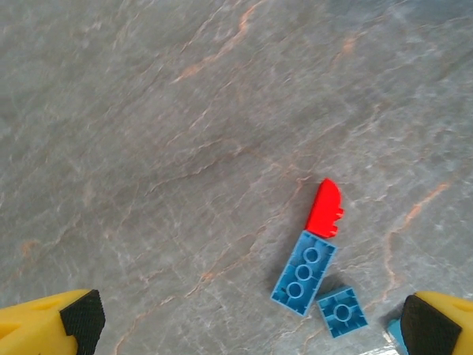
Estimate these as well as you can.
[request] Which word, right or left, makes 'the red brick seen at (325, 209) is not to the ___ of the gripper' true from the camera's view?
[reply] left
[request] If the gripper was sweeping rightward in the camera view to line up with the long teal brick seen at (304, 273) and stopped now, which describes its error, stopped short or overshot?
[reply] stopped short
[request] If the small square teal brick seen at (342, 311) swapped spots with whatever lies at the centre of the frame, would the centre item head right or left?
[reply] right
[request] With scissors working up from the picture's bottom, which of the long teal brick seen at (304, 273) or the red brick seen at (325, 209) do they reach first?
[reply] the long teal brick
